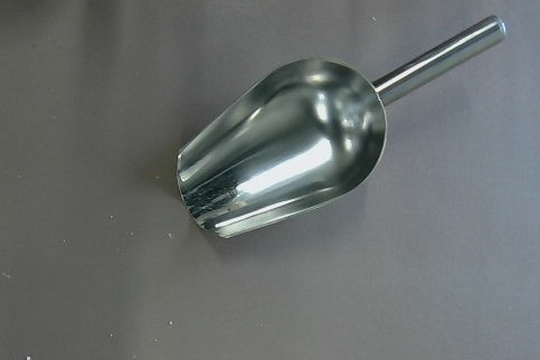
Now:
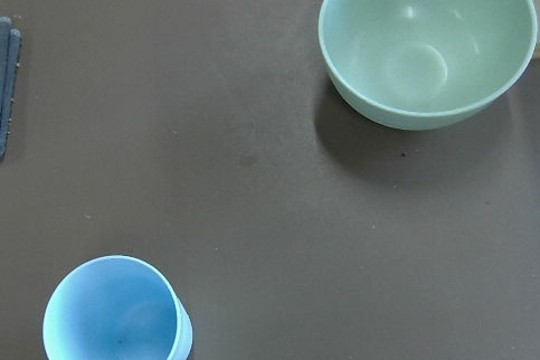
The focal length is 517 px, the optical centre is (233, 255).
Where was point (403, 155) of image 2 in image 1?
out of view
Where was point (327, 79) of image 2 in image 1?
out of view
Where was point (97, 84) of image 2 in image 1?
out of view
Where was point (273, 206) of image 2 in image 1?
out of view
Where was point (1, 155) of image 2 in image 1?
out of view
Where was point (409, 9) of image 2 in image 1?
out of view
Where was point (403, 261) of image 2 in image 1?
out of view
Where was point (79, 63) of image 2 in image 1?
out of view
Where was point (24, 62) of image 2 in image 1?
out of view
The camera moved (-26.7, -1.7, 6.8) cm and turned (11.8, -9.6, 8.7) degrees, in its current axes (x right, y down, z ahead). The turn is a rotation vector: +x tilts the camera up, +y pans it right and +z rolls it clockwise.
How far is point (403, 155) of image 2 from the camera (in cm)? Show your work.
Match in image 1: out of view, so can't triangulate
Depth by eye: about 36.7 cm
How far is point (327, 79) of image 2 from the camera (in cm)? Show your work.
Match in image 1: out of view, so can't triangulate
Depth by eye: about 39.0 cm
